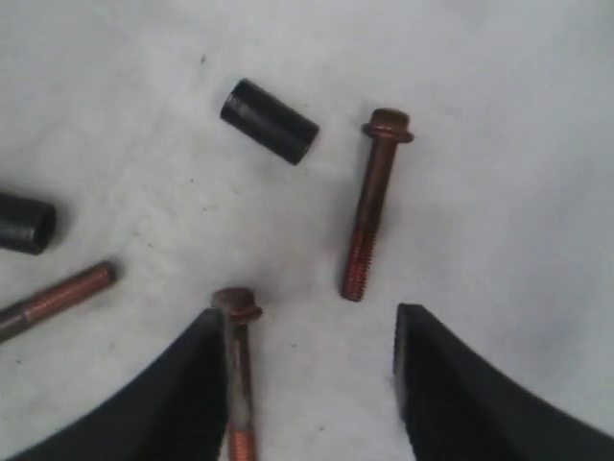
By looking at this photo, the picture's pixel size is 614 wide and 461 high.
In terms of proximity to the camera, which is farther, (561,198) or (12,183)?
(561,198)

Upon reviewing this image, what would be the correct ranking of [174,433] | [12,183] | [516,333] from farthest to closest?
[516,333] > [12,183] > [174,433]

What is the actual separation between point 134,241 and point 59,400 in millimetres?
56

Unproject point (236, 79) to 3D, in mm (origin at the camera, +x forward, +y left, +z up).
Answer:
(167, 25, 46)

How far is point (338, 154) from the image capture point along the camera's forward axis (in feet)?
0.564

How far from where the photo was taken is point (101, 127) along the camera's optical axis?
0.158 meters

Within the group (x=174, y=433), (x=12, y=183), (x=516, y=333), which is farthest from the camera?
(x=516, y=333)

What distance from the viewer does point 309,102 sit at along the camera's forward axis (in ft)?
0.560

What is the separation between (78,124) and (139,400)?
11.1cm

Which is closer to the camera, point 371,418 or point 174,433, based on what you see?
point 174,433

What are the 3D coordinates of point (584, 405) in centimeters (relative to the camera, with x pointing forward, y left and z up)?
(18.7, -10.8, -7.7)

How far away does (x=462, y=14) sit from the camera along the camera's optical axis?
182 mm

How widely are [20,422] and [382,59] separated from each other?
173mm

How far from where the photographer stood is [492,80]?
183 millimetres

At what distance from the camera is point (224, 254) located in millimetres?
164

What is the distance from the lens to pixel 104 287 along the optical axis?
0.496 ft

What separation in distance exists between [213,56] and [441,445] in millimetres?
137

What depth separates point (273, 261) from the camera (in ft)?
0.548

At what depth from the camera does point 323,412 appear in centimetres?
16.9

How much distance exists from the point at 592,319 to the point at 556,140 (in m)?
0.072

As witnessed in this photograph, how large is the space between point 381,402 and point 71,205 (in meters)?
0.127

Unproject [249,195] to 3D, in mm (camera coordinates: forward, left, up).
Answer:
(166, 20, 5)

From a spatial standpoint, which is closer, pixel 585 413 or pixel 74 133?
pixel 74 133
